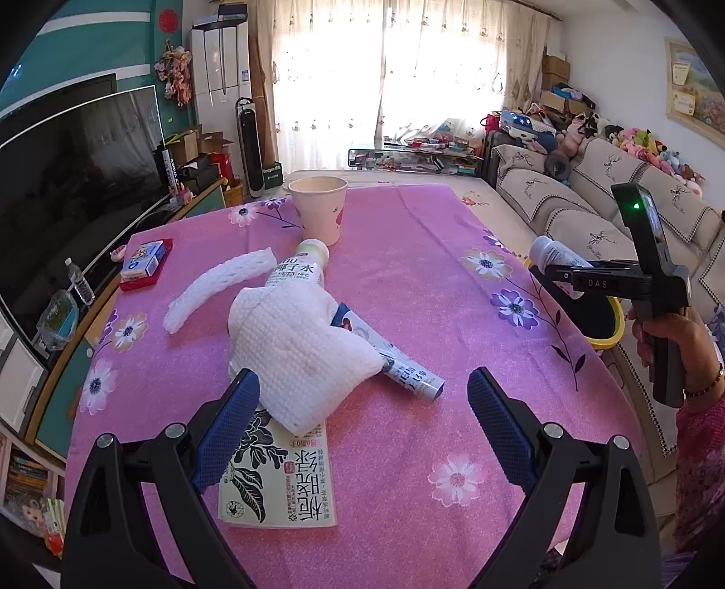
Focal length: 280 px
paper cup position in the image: <317, 209>
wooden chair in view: No.
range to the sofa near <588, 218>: 1099 millimeters.
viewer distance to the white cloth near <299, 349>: 176 millimeters.
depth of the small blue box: 308 millimeters.
